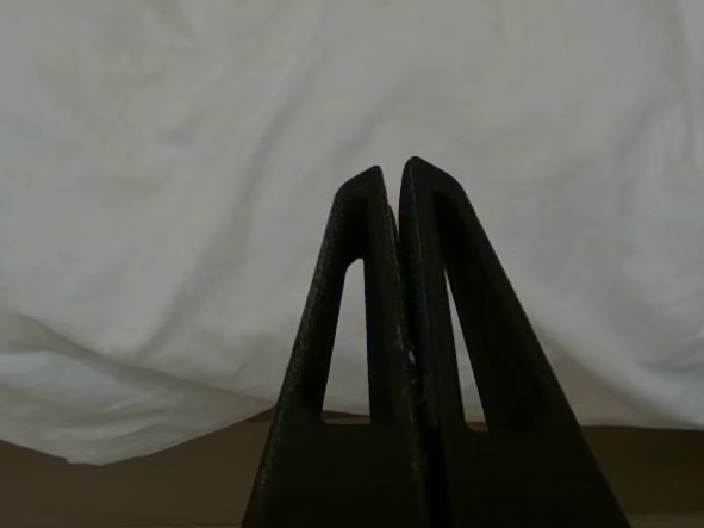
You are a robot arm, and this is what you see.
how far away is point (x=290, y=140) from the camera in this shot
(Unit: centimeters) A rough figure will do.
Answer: Point (x=290, y=140) sits about 40 cm away.
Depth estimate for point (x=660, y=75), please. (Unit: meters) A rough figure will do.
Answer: Estimated at 0.39 m.
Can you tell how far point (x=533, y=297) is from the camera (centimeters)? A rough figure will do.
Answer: About 39 cm from the camera.
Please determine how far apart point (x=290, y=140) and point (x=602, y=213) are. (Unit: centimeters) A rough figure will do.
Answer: It's about 16 cm.
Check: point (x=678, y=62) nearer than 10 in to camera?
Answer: No.
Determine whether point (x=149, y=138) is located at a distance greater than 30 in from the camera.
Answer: No.
